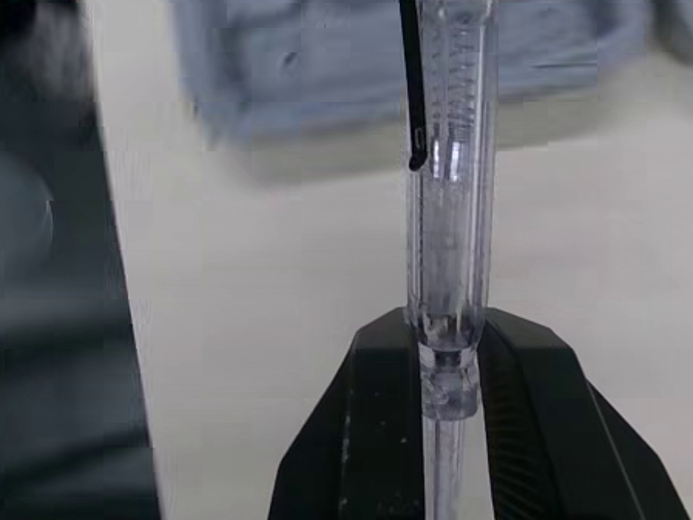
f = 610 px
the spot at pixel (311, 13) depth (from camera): 0.17 m
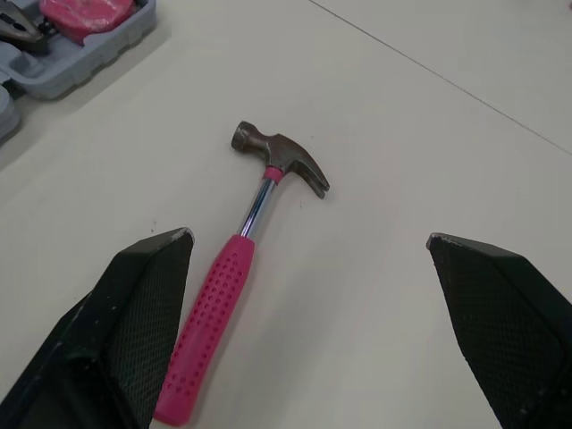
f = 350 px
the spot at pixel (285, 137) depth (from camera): 0.24 m
